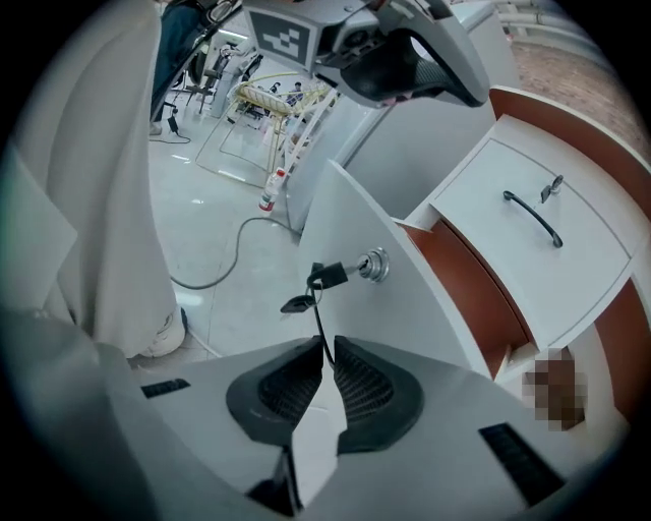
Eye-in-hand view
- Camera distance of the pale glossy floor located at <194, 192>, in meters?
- approximately 0.518 meters
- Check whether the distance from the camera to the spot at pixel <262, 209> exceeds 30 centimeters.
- yep
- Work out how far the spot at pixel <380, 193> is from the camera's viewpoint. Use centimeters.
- approximately 64.8 centimeters
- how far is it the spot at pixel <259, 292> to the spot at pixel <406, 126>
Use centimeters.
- approximately 77.0 centimeters
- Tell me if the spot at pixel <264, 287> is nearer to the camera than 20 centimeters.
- nope
